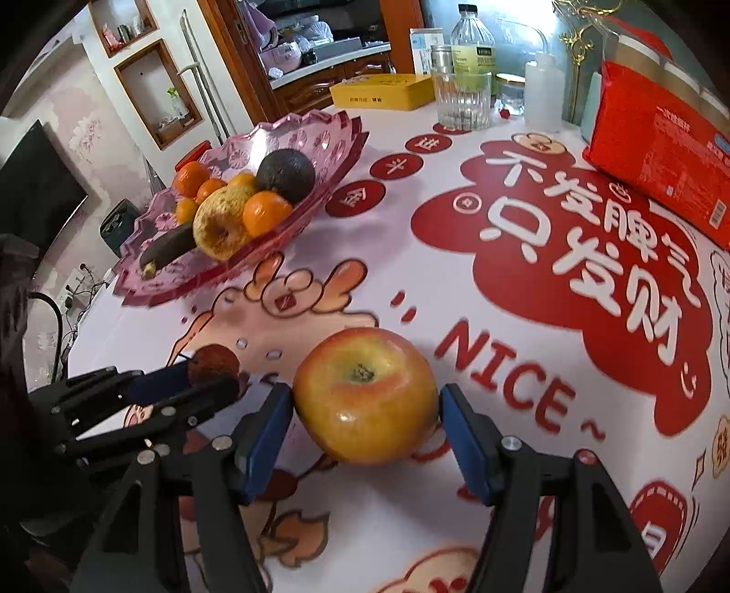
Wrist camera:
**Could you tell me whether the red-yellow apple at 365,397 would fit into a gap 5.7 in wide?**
Yes.

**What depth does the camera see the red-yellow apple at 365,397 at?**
10.2 cm.

